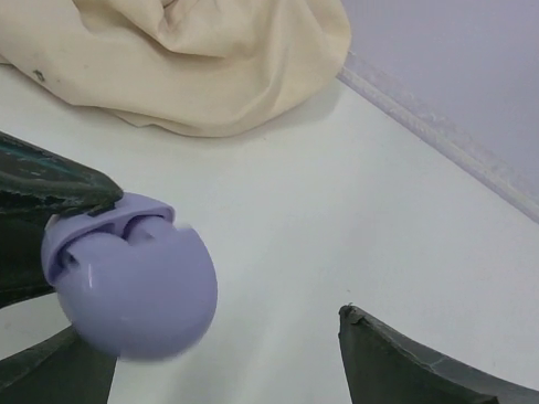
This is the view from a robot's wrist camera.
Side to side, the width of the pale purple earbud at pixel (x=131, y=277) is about 4.0 cm.
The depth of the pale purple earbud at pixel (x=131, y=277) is 10.6 cm.
